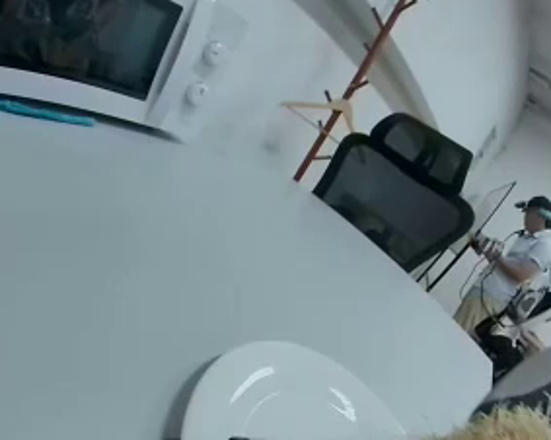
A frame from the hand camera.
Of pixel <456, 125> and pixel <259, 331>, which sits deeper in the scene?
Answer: Pixel <456, 125>
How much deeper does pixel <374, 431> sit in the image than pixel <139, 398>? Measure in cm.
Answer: 5.3 cm
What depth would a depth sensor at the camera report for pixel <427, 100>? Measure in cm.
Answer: 177.8 cm
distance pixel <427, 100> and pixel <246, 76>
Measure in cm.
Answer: 123.3 cm
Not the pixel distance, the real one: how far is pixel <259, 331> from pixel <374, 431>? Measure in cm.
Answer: 9.3 cm
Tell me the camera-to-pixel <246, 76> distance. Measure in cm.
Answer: 109.7 cm
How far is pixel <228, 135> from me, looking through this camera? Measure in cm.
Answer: 118.6 cm
